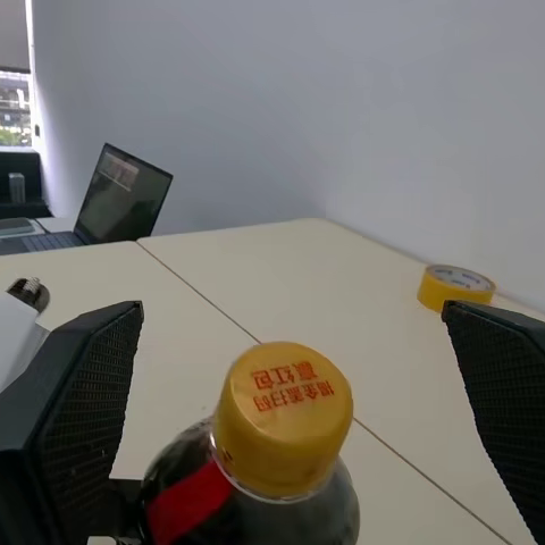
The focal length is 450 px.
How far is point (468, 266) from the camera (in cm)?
65.3
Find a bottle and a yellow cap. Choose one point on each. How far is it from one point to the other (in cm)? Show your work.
Bottle: at (254, 476), depth ≈ 8.8 cm
Yellow cap: at (282, 420), depth ≈ 8.5 cm
Gap in the image plane ≈ 1.3 cm
Depth gap = 8.8 - 8.5 = 0.3 cm
Straight-line distance = √(gap in the image plane² + depth gap²) = √(1.3² + 0.3²) = 1.3 cm
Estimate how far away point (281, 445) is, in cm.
8.2
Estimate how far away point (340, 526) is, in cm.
10.1
